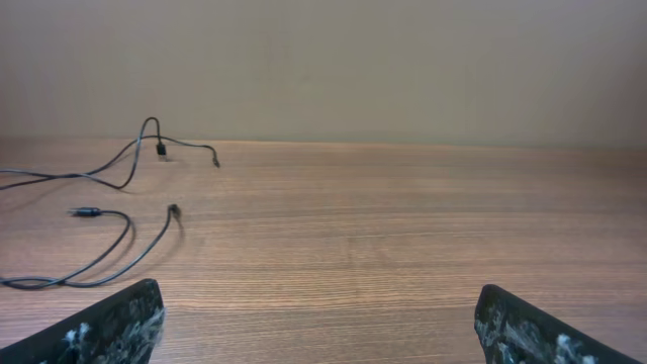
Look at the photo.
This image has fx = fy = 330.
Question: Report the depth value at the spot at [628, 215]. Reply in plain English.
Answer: The spot at [628, 215] lies at roughly 18.3 in from the camera.

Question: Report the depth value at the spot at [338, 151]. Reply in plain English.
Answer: The spot at [338, 151] lies at roughly 23.5 in from the camera.

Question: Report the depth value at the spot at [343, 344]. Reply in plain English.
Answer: The spot at [343, 344] lies at roughly 10.6 in from the camera.

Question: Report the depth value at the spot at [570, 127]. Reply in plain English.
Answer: The spot at [570, 127] lies at roughly 26.2 in from the camera.

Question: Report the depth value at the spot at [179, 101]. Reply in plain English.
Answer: The spot at [179, 101] lies at roughly 22.9 in from the camera.

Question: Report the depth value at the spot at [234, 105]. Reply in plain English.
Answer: The spot at [234, 105] lies at roughly 23.4 in from the camera.

